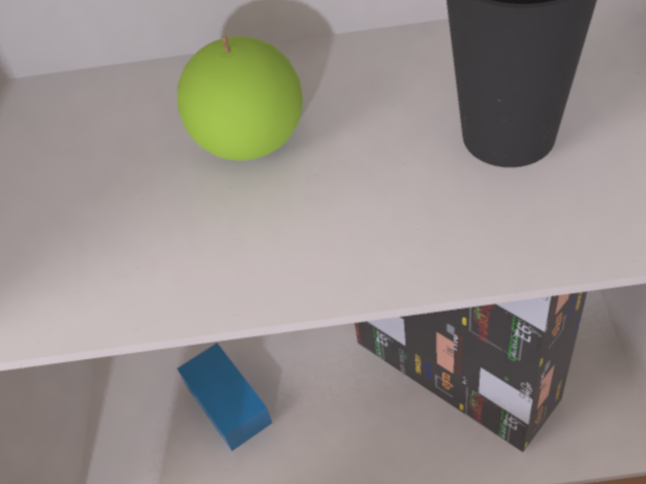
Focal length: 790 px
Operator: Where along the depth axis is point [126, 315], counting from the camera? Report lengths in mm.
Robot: 405 millimeters.
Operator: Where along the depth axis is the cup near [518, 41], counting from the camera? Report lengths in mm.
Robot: 363 millimeters.
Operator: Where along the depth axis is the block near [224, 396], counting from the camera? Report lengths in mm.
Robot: 625 millimeters.
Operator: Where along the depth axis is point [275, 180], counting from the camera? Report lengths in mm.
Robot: 454 millimeters.
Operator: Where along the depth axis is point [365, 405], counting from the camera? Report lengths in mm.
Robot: 636 millimeters.
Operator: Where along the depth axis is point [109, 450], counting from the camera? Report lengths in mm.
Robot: 638 millimeters.
